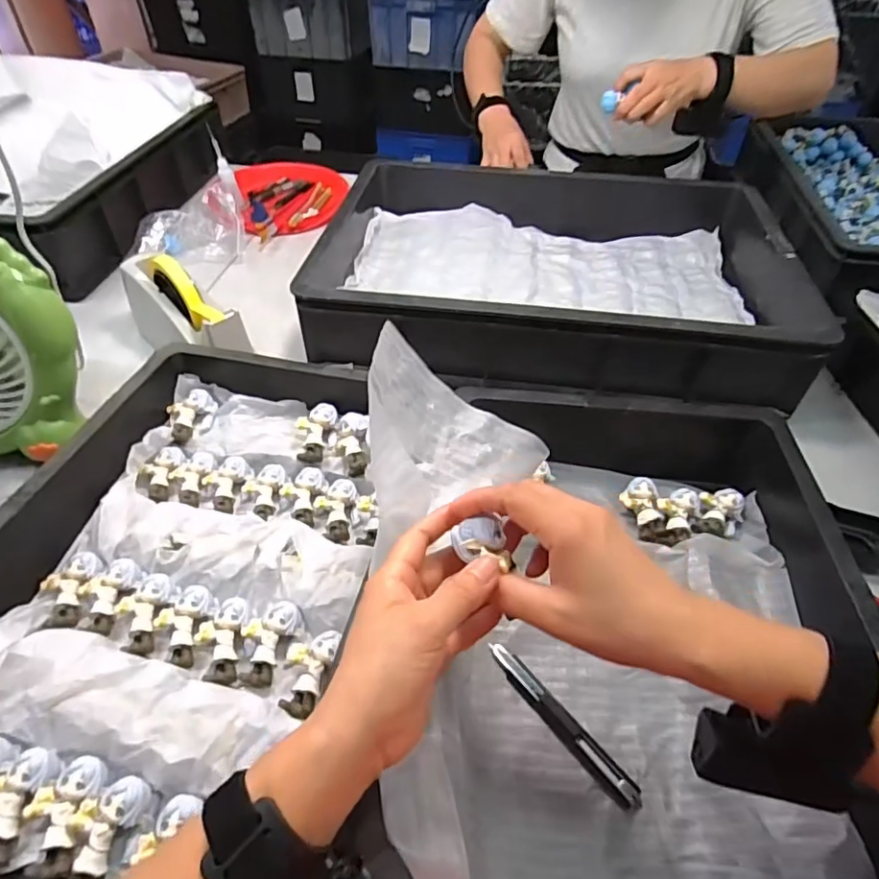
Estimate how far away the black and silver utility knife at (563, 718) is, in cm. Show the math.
Edges: (488, 647), (639, 808)
Physical span across the view: about 16.3 cm
Span in pixels = sqrt((639 - 488)^2 + (808 - 647)^2) = 221 px
Focal length: about 560 px
Distance from the camera = focal length * physical span / span in pixels = 560 * 16.3 / 221 = 41.3 cm
